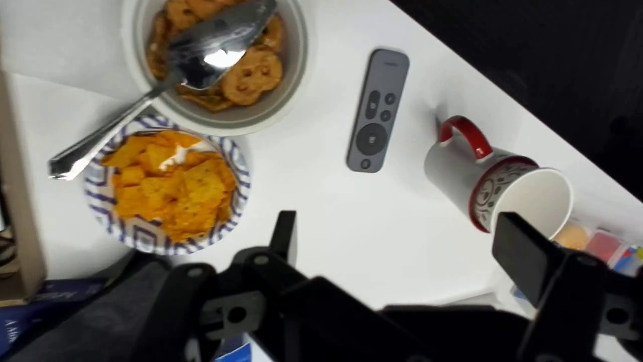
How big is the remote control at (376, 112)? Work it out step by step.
Actual size ≈ 13.9 cm
Opposite edges: (362, 171), (392, 51)
Size in pixels = √((392 - 362)² + (171 - 51)²) = 124 px
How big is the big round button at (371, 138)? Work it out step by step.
Actual size ≈ 3.9 cm
Opposite edges: (356, 146), (386, 132)
Size in pixels = √((386 - 356)² + (146 - 132)²) = 33 px
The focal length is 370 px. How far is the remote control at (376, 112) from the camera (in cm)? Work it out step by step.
Distance = focal length · actual size / size in pixels = 370 · 13.9 / 124 = 41.5 cm
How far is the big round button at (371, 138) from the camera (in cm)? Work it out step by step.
Distance = focal length · actual size / size in pixels = 370 · 3.9 / 33 = 43.7 cm
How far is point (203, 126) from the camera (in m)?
0.324
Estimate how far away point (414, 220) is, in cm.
50.6
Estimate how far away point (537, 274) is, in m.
0.128
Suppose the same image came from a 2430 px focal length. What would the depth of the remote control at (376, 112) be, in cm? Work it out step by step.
Distance = focal length · actual size / size in pixels = 2430 · 13.9 / 124 = 272.4 cm
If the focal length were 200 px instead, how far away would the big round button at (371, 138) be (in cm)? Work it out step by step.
Distance = focal length · actual size / size in pixels = 200 · 3.9 / 33 = 23.6 cm
